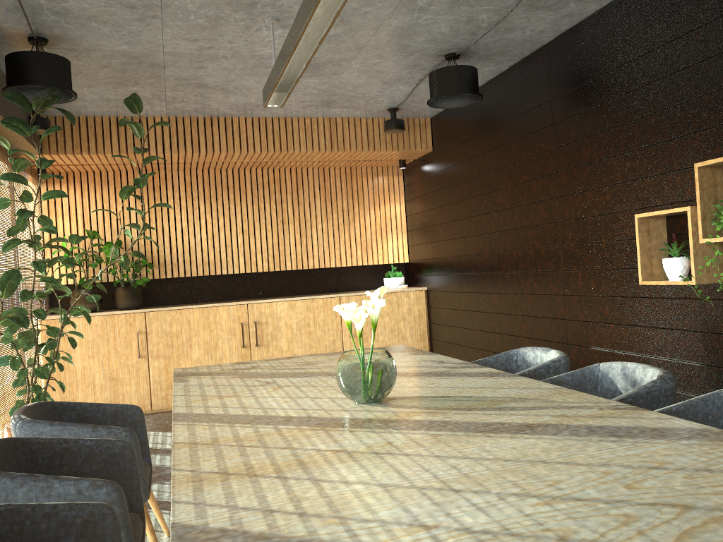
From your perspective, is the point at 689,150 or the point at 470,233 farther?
the point at 470,233

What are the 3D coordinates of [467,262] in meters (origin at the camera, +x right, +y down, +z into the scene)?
(1.26, -0.10, 7.45)

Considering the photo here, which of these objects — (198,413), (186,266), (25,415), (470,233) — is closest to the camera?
(198,413)

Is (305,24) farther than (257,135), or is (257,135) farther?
(257,135)

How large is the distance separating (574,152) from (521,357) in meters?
1.96

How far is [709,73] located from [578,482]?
10.9ft

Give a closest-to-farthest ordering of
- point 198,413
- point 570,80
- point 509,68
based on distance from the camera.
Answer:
1. point 198,413
2. point 570,80
3. point 509,68

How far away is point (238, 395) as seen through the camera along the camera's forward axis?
11.1 feet

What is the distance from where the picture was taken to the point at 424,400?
2937 millimetres

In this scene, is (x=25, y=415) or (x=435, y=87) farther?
(x=435, y=87)

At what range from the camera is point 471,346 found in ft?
24.5

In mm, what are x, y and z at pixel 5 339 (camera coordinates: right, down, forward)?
(-2873, 555, 5050)

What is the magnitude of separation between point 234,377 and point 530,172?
3.55m

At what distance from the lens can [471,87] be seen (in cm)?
561

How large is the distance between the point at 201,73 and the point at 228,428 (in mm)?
4158

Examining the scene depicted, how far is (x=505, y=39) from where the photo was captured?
549 centimetres

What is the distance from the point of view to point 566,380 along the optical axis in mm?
3623

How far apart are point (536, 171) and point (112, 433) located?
437 cm

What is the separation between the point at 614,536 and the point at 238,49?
4.88 m

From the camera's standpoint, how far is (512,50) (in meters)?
5.77

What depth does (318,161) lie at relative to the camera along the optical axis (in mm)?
8447

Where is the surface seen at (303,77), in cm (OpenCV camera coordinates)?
(-57, -190, 615)

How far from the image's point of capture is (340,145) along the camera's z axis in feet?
25.7
